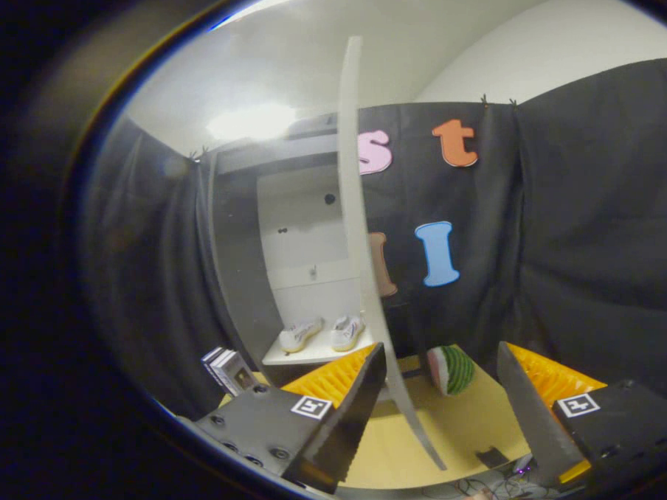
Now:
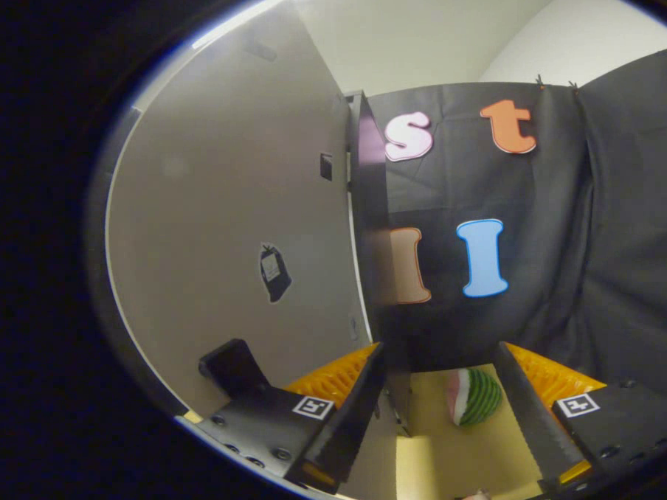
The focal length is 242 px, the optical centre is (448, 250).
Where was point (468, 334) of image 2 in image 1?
[432, 318]
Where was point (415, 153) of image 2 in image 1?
[378, 168]
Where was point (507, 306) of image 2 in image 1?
[461, 292]
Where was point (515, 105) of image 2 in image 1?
[461, 124]
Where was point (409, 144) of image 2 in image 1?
[372, 159]
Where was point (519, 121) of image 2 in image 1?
[464, 138]
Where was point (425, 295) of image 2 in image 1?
[392, 289]
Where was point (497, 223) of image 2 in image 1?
[447, 224]
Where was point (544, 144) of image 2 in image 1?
[484, 157]
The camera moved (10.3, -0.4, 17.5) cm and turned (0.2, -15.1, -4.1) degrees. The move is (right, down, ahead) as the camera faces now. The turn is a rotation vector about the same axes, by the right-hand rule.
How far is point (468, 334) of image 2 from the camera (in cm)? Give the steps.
Same point in image 1: (432, 318)
Lens distortion: too large to triangulate
Depth by eye ≈ 86.9 cm
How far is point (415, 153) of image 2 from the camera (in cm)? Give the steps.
Same point in image 1: (378, 168)
Lens distortion: too large to triangulate
Depth by eye ≈ 81.2 cm
